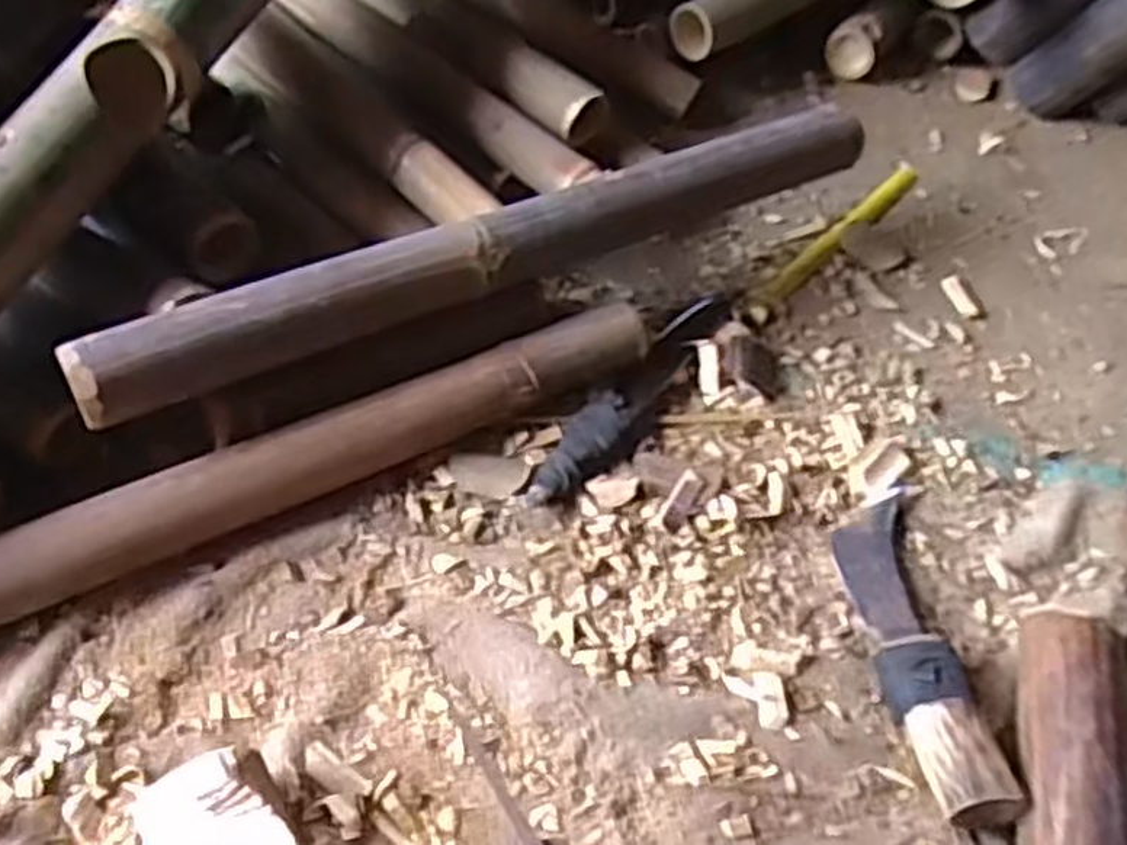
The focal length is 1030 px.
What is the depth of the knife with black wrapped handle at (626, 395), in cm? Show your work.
Endpoints: (526, 502), (733, 304)
Actual size ~ 21.9 cm
Size in pixels = sqrt((733 - 526)**2 + (502 - 304)**2) = 286 px
Distance = focal length * actual size / size in pixels = 1030 * 21.9 / 286 = 78.9 cm
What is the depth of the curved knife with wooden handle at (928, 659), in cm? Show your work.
Endpoints: (859, 512), (998, 844)
Actual size ~ 23.3 cm
Size in pixels = sqrt((998 - 859)**2 + (844 - 512)**2) = 360 px
Distance = focal length * actual size / size in pixels = 1030 * 23.3 / 360 = 66.7 cm
